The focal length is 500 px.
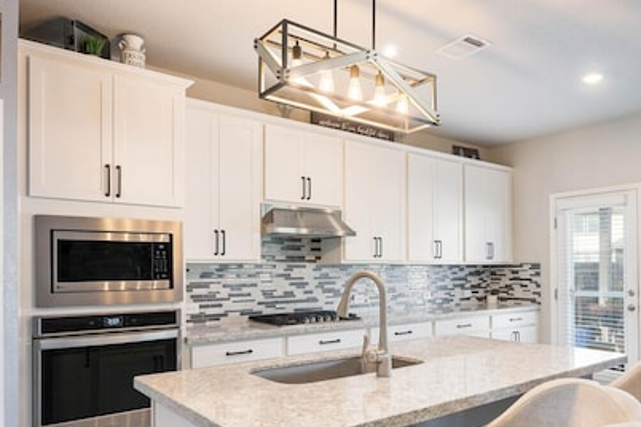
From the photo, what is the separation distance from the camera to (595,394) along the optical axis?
1.32m

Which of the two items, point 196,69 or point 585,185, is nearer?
point 196,69

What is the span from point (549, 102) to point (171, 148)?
2.96 m

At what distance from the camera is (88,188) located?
2.73 meters

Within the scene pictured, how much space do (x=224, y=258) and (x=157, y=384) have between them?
5.84 feet

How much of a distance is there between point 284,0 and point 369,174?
1.79 metres

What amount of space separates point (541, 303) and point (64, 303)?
14.1 ft

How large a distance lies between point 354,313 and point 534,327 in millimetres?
2067

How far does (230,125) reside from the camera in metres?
3.49

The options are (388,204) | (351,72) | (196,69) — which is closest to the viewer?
(351,72)

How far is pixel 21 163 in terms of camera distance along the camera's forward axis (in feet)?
8.41

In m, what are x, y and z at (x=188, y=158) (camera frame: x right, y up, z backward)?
(-0.82, 0.33, -3.27)

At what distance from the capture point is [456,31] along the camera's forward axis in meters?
2.92

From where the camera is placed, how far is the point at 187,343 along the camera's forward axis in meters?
2.90

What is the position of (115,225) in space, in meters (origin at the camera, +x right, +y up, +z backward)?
(-1.08, -0.07, -2.76)

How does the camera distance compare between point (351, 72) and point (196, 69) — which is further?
point (196, 69)

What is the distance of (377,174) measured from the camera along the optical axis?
4224 millimetres

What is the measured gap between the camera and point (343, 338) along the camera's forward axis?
354 cm

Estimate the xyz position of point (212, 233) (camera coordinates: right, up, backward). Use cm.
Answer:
(-69, -14, -333)

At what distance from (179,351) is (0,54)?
1660 mm

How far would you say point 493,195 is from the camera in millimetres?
5128

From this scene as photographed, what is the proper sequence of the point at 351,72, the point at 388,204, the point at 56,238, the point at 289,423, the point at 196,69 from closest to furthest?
1. the point at 289,423
2. the point at 351,72
3. the point at 56,238
4. the point at 196,69
5. the point at 388,204

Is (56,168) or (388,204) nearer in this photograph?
(56,168)
